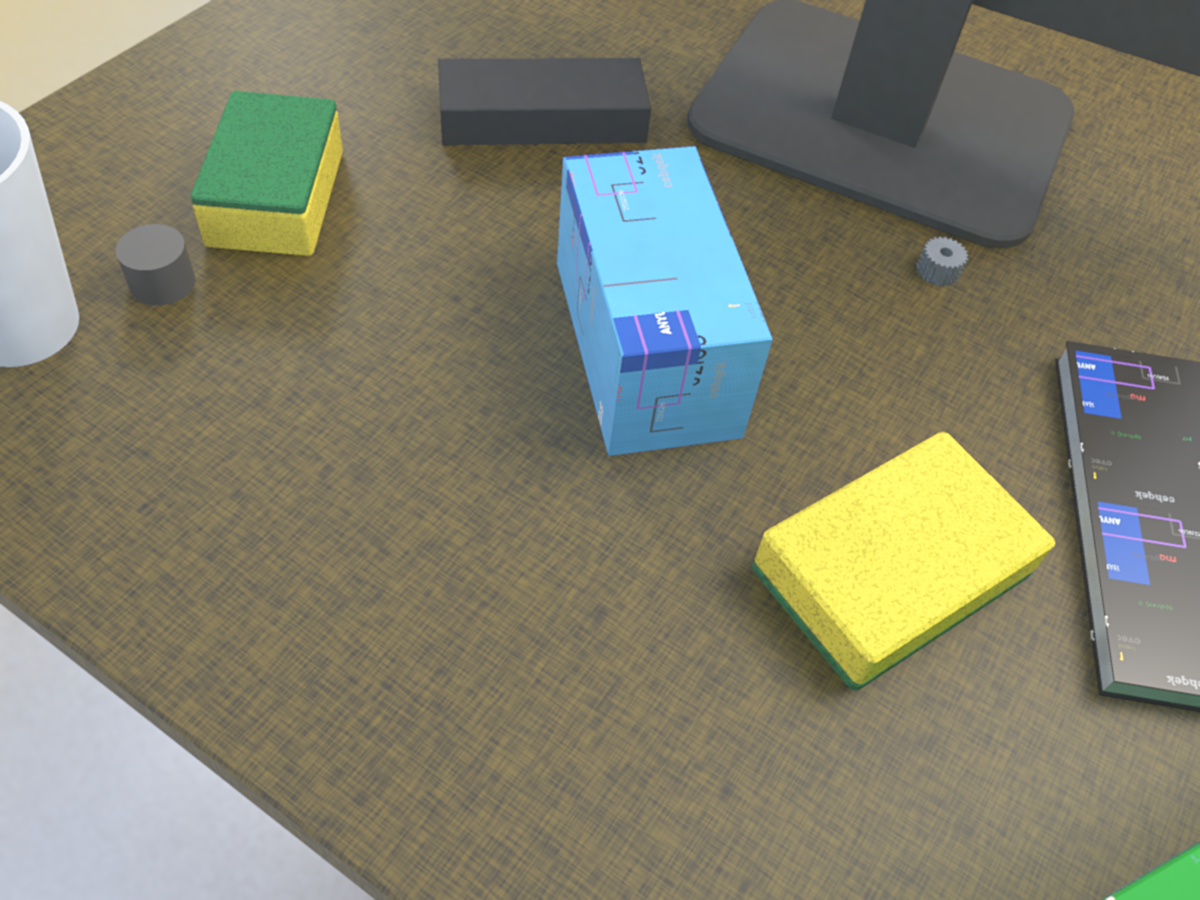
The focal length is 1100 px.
Of the gear seen at (942, 261) and the box seen at (658, 300), the one in front from the camera's view is the box.
The depth of the cylinder seen at (155, 264) is 55.3 centimeters.
The depth of the sponge seen at (268, 173) is 58.3 centimeters.
Measured in 3D, the distance from the sponge seen at (268, 173) to the cylinder seen at (155, 264) is 7.7 centimeters.
Comparing point (891, 142) with point (51, 293), the nearer to the camera is point (51, 293).
Seen from the camera, point (1179, 405) lies at a depth of 56.3 centimeters.
Weighing point (581, 581) against point (564, 289) for camera distance, the nearer is point (581, 581).
